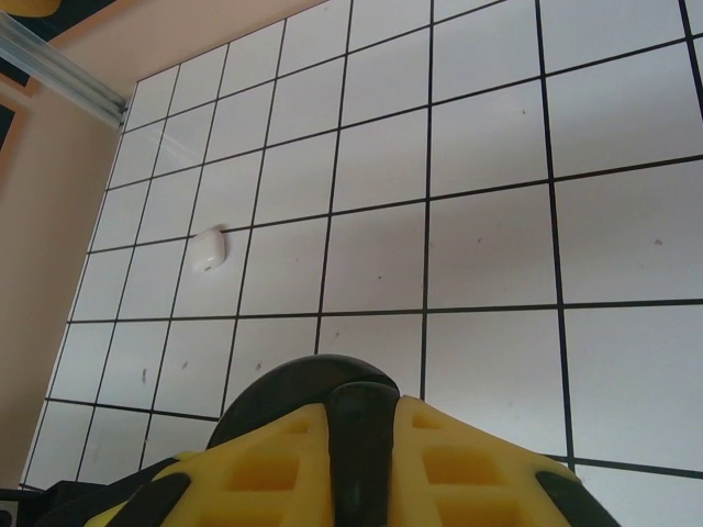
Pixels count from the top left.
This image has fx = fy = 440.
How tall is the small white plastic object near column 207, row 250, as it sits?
17 mm

